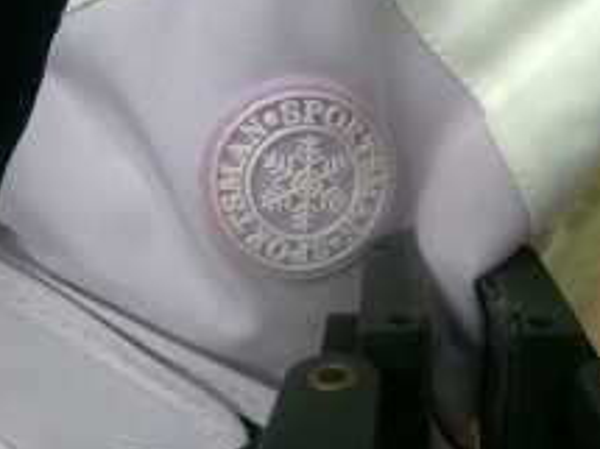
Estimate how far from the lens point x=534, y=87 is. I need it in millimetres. 87
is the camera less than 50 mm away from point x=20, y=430 No
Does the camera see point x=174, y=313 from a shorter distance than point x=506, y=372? No
